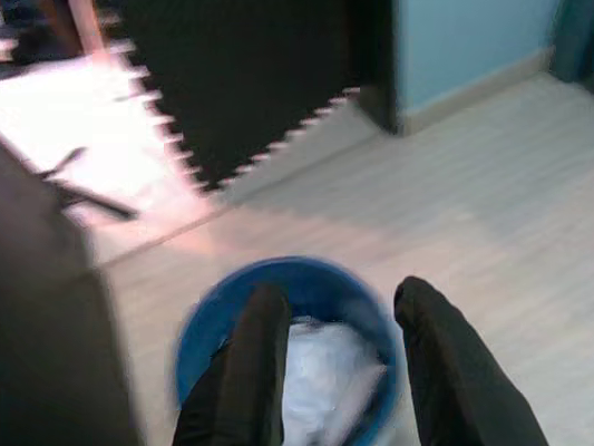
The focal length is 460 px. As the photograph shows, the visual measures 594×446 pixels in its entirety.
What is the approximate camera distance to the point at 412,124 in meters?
1.106

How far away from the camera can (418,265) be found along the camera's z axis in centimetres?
92.6

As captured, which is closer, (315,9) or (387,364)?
(387,364)

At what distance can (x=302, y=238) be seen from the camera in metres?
1.024

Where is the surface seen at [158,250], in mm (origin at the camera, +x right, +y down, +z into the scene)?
(-325, 65, 1078)

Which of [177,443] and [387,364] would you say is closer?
[177,443]

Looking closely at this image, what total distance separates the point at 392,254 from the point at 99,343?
0.595 metres

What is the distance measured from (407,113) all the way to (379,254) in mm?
357

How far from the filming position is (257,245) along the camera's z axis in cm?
103.7

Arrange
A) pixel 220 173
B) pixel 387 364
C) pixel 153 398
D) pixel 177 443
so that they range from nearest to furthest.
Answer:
pixel 177 443
pixel 387 364
pixel 153 398
pixel 220 173

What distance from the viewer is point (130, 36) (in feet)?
2.574

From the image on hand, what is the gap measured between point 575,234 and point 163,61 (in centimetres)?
87.0

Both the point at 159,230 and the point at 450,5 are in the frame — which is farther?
the point at 159,230

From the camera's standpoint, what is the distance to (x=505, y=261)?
2.940 feet

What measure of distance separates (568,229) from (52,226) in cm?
103.2

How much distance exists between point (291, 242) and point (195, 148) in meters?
0.295

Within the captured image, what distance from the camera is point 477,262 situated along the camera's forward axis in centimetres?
90.7

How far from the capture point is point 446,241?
0.945 meters

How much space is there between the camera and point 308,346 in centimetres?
74.1

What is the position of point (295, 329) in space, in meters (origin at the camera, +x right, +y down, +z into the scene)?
(-0.002, 0.179, 0.763)

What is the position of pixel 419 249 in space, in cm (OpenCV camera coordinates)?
(25.6, 5.5, 94.7)

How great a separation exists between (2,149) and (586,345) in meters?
1.143

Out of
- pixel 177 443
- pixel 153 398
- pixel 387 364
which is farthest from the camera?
pixel 153 398
